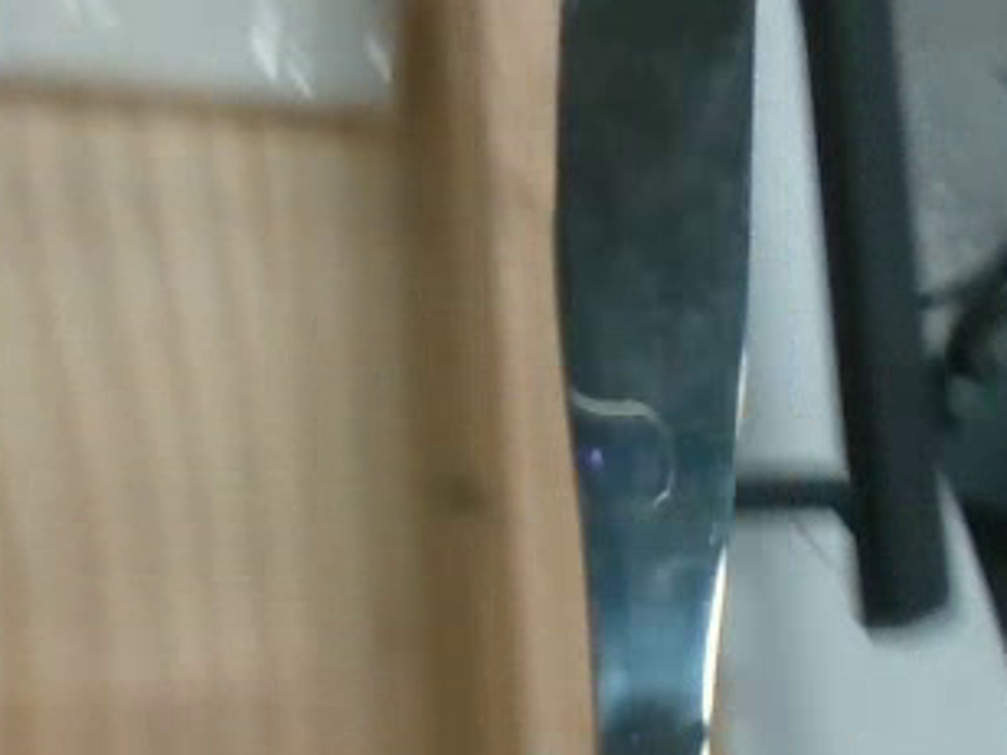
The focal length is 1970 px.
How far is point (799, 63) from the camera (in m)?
0.433
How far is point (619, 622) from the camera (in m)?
0.177
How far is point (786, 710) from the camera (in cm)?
42.1
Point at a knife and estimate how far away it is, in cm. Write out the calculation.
Pixel: (655, 57)
Endpoints: (556, 286), (746, 292)
Apparent size = sqrt((746 - 556)^2 + (292 - 286)^2) = 190 px
Actual size: about 1.6 cm
Depth = focal length * actual size / apparent size = 1970 * 1.6 / 190 = 16.6 cm
